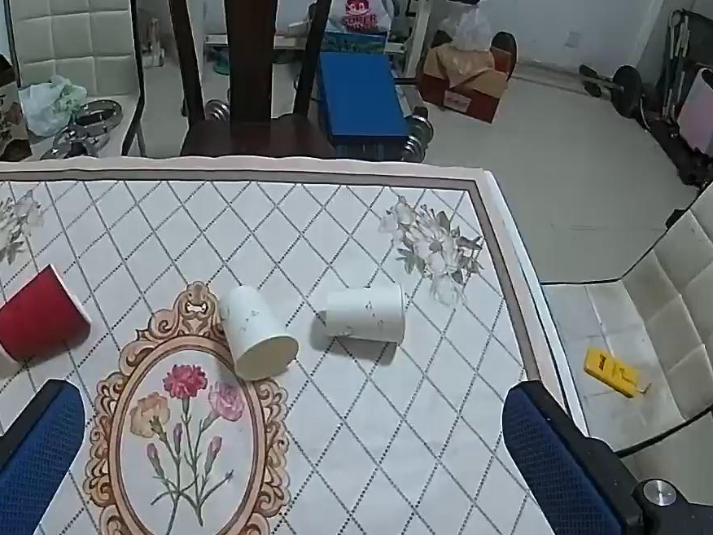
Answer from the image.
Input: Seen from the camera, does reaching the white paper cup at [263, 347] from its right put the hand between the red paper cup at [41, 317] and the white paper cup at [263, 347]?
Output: No.
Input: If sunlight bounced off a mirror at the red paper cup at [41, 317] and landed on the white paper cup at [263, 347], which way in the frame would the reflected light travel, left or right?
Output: Right.
